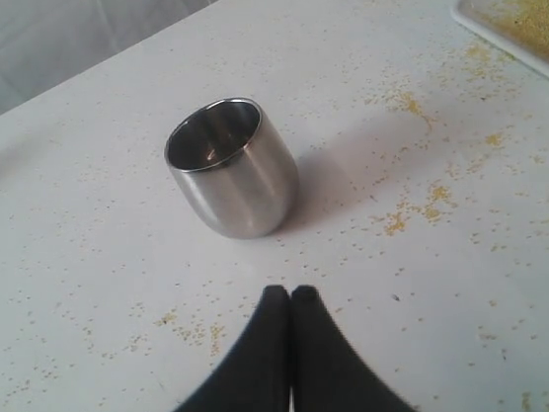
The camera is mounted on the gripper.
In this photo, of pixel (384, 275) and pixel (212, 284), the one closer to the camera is pixel (384, 275).
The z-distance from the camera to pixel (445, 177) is 30.5 centimeters.
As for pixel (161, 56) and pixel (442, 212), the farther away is pixel (161, 56).
